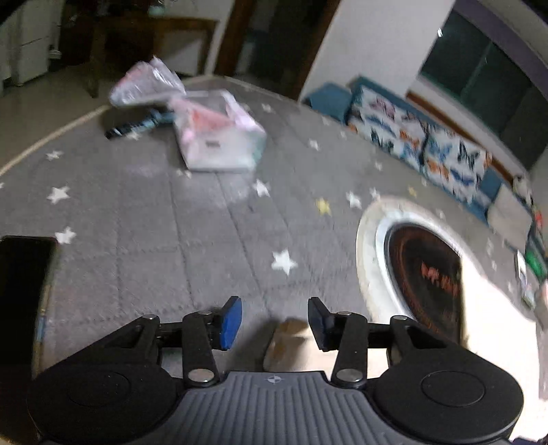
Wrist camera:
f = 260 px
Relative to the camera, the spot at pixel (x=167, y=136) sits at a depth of 30.0 centimeters.
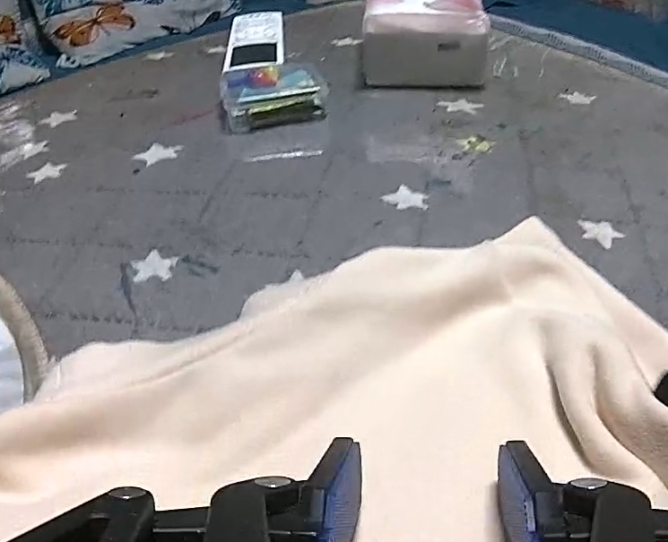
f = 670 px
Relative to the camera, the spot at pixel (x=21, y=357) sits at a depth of 25.3 centimeters.
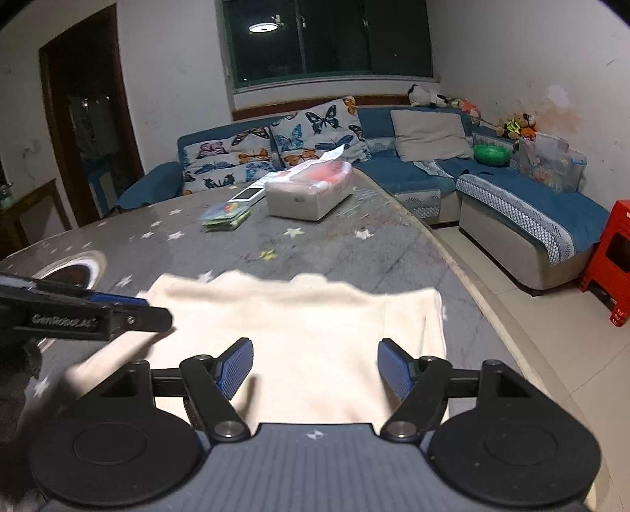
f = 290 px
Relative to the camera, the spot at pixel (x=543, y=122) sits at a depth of 133.4 centimeters.
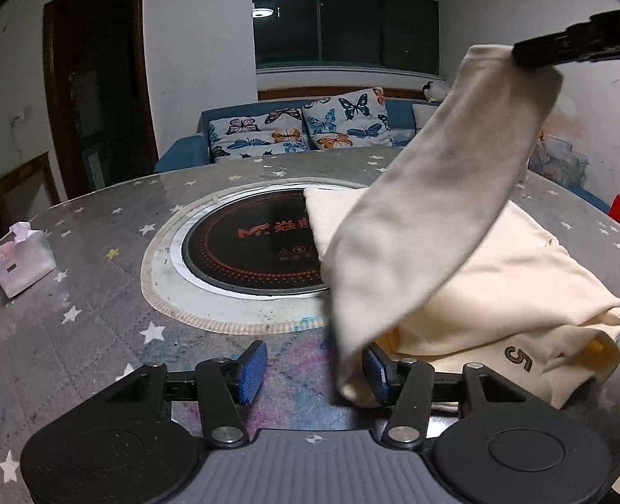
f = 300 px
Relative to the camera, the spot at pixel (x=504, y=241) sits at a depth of 27.6 centimeters.
